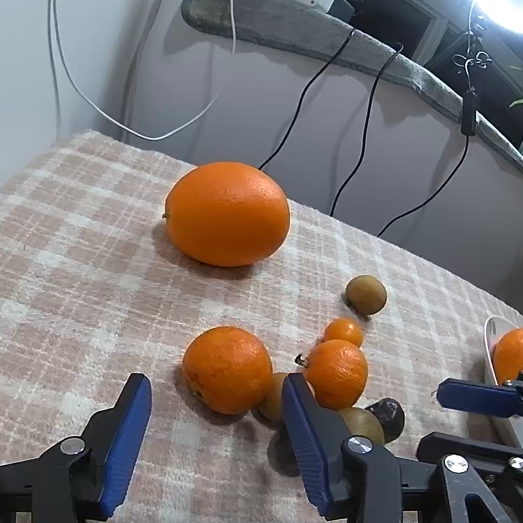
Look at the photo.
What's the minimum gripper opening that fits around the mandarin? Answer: 0.036 meters
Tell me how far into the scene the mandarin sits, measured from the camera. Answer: 0.130 meters
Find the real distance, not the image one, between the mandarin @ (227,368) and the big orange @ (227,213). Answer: 0.087 meters
